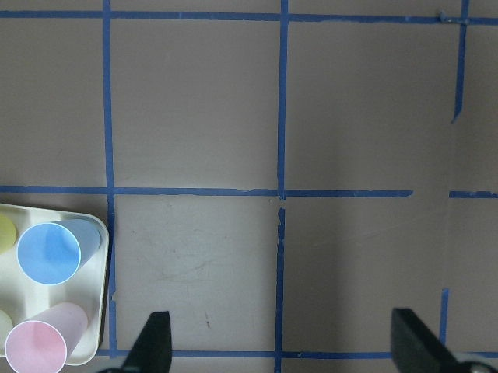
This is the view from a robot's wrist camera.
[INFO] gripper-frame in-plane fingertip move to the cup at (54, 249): left: 27.7 centimetres / down: 6.0 centimetres
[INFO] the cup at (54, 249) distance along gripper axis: 31.4 centimetres
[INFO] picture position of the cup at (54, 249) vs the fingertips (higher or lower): higher
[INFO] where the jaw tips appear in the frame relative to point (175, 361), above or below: above
